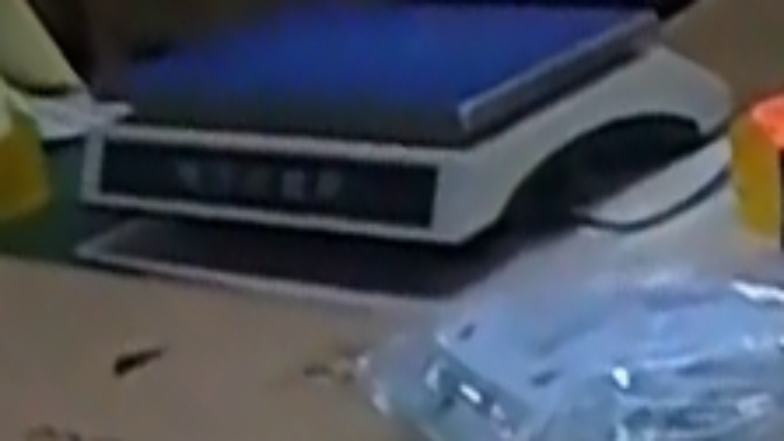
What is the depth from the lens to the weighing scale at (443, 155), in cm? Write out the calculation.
Edge pixels: (92, 134), (701, 146)
Actual size across the view ≈ 39.1 cm
Size in the image = sqrt((701 - 92)^2 + (146 - 134)^2) = 609 px
Focal length ≈ 1980 px
Depth = focal length * actual size / size in the image = 1980 * 39.1 / 609 = 127.1 cm
